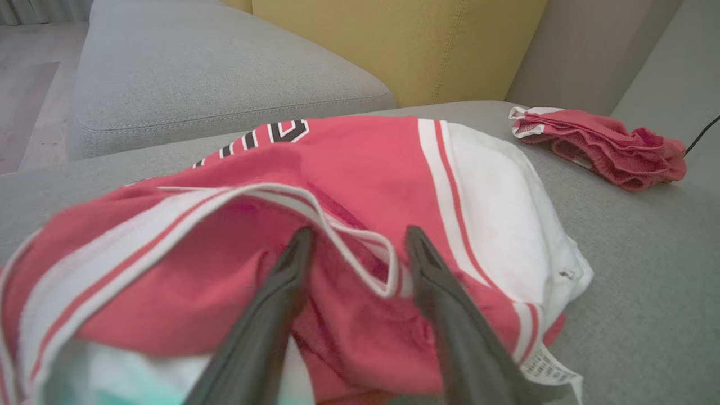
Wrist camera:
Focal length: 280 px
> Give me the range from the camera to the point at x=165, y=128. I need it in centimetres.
34.6 cm
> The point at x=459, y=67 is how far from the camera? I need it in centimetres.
54.2 cm
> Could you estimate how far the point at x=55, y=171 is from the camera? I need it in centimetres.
17.6 cm
